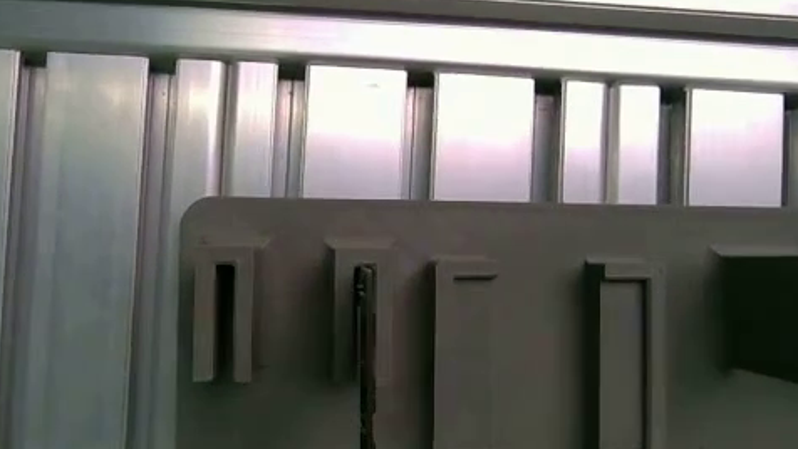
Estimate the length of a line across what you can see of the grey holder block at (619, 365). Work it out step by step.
Real size ≈ 2.0 cm
Edge pixels: (592, 365), (664, 365)
Size in the image = 664 - 592 = 72 px
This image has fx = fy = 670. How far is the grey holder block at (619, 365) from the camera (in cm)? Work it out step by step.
Depth = focal length × real size / size in the image = 670 × 2.0 / 72 = 18.6 cm
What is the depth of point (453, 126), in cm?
20.3
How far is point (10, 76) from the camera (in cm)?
20.1
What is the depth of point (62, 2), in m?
0.20
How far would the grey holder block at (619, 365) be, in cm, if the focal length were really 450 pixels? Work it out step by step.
Depth = focal length × real size / size in the image = 450 × 2.0 / 72 = 12.5 cm
